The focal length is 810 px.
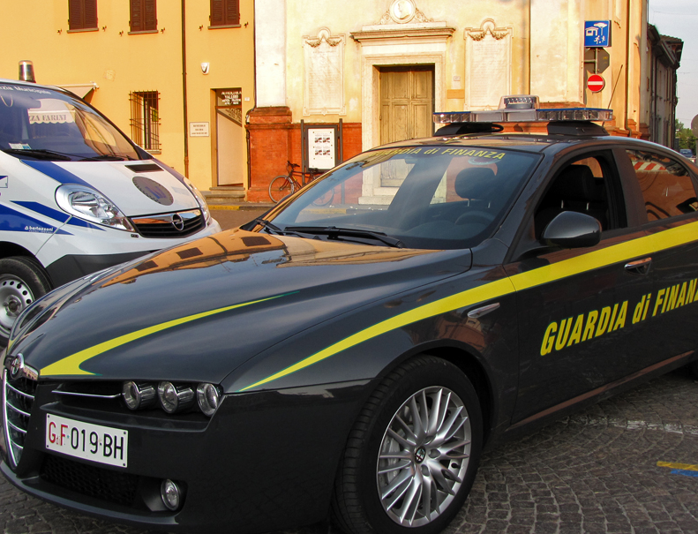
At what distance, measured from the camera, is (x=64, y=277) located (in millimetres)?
5752

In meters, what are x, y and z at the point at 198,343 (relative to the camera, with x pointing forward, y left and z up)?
(2.70, 0.49, -0.25)

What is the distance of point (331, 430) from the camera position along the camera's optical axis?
266 cm

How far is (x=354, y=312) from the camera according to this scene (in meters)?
2.83

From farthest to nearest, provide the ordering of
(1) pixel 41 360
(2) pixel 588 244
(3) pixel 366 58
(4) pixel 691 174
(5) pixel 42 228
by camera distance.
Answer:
1. (3) pixel 366 58
2. (5) pixel 42 228
3. (4) pixel 691 174
4. (2) pixel 588 244
5. (1) pixel 41 360

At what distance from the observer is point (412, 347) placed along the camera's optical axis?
2.85m

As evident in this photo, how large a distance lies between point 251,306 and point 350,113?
18.0 m

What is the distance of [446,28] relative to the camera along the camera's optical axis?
1956 centimetres

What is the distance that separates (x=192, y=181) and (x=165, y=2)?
5.29m

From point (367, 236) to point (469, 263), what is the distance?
0.58 metres

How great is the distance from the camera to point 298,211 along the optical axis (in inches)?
170

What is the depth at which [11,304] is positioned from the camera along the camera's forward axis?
5955mm

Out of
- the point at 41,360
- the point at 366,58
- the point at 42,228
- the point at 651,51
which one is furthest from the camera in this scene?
the point at 651,51

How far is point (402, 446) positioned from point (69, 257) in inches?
143

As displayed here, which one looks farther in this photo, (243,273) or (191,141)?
(191,141)

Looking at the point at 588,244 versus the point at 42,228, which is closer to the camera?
the point at 588,244

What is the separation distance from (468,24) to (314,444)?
18.4 m

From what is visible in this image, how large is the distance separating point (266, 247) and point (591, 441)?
1.86 meters

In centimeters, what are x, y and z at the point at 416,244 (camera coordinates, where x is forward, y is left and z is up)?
(354, -29, 10)

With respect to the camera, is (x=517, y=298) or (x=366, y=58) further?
(x=366, y=58)

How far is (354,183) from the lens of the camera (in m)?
4.34

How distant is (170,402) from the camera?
258 centimetres

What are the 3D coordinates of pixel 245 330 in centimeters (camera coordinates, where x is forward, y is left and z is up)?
(273, 34, -21)
